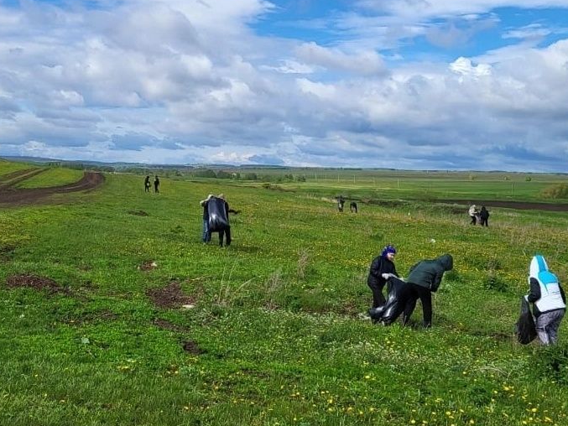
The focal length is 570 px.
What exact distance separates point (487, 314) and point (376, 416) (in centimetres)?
1080

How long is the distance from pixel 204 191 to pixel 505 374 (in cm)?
6735

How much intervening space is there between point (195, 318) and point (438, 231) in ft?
99.6

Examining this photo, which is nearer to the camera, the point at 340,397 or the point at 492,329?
the point at 340,397

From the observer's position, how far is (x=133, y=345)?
37.3ft

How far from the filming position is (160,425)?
7334 millimetres

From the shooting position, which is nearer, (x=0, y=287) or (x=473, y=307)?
(x=0, y=287)

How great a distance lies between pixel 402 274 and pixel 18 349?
16278mm

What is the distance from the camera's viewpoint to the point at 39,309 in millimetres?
13921

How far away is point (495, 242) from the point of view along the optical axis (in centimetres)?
3726

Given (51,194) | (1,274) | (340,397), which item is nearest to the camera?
(340,397)

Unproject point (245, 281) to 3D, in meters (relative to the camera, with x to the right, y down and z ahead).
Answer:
(-1.28, 2.29, 19.31)

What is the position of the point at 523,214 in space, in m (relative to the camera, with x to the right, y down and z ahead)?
(32.00, 0.19, 74.67)

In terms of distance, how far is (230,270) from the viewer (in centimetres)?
2056

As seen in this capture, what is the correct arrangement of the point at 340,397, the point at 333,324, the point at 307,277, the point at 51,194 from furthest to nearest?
the point at 51,194, the point at 307,277, the point at 333,324, the point at 340,397

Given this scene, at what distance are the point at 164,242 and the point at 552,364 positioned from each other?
18.6 meters

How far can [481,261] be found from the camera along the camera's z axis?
93.9 feet

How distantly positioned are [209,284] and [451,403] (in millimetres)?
10801

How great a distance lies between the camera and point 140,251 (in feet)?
77.9

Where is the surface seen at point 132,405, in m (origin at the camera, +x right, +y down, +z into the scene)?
(-2.06, 2.63, 7.99)

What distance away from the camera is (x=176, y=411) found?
26.0 feet

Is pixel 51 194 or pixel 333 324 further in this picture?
pixel 51 194

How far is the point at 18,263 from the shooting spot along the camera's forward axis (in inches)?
748
